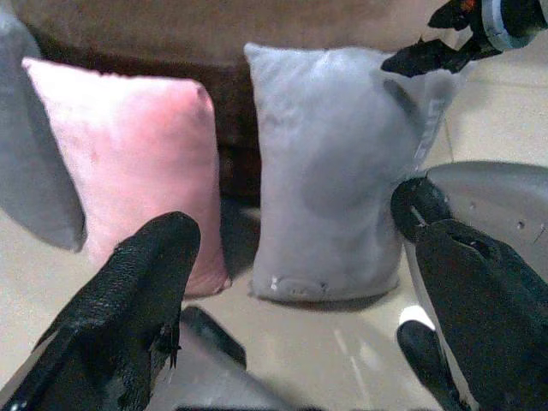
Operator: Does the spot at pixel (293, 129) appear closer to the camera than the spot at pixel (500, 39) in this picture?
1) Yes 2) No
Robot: 2) No
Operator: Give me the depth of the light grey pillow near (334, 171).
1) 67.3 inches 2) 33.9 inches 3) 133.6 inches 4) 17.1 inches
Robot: 4) 17.1 inches
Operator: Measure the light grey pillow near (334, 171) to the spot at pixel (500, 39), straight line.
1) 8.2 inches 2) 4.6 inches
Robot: 1) 8.2 inches
